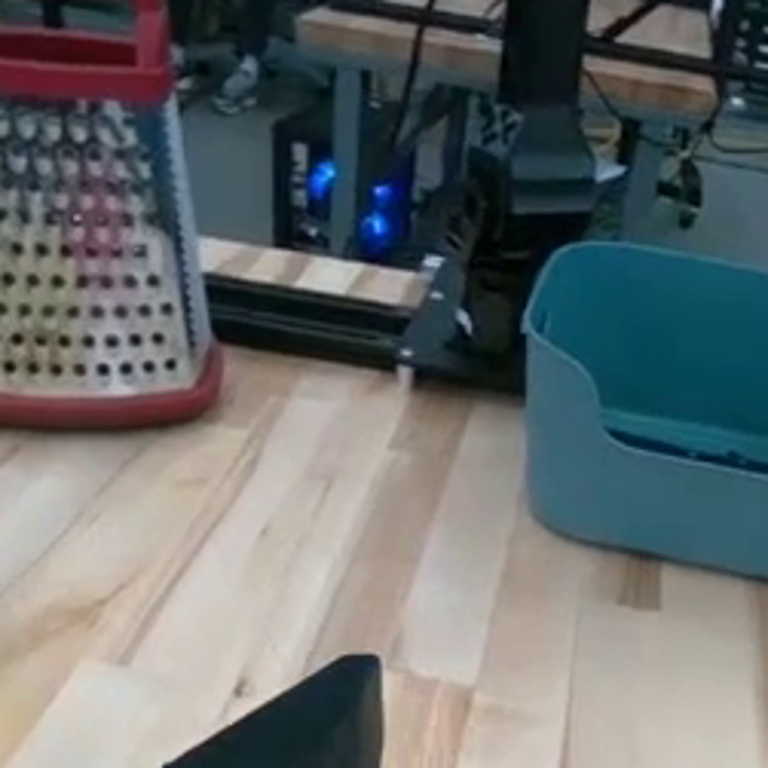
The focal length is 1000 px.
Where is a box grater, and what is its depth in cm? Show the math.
Pixel: (87, 335)
Edges: (60, 31), (91, 427)
Span in pixels = sqrt((91 - 60)**2 + (427 - 31)**2) = 397 px
Physical span ~ 21.3 cm
Depth = focal length * physical span / span in pixels = 1000 * 21.3 / 397 = 53.7 cm
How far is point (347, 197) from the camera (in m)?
2.051
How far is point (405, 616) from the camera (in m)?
0.503
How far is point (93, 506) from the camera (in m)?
0.541
